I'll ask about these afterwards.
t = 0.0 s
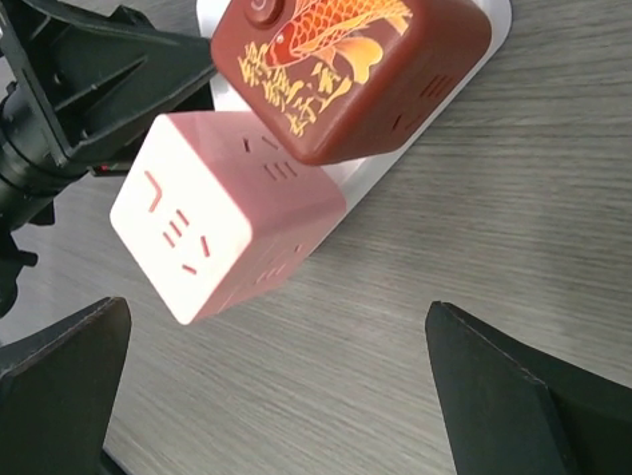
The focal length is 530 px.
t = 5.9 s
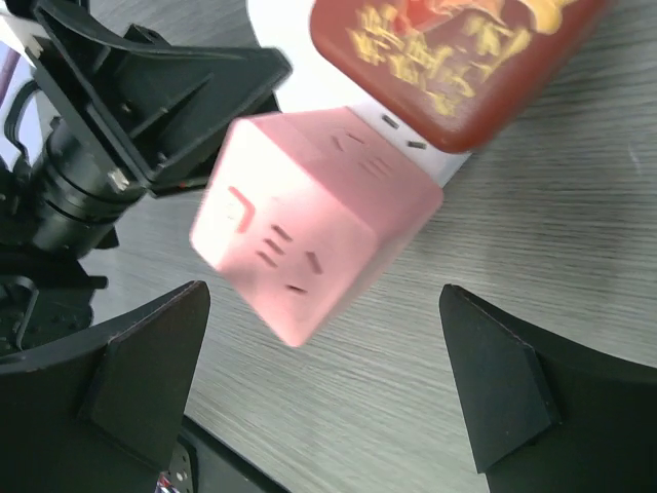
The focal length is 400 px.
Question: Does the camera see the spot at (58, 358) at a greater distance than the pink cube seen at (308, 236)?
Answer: No.

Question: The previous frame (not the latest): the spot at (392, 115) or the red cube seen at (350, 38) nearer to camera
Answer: The red cube seen at (350, 38).

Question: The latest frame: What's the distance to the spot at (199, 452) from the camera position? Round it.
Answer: About 40 cm.

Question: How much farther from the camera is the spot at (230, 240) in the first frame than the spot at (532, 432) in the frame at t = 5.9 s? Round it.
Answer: 9 cm.

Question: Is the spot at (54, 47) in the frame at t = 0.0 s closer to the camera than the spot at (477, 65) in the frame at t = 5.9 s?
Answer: No.

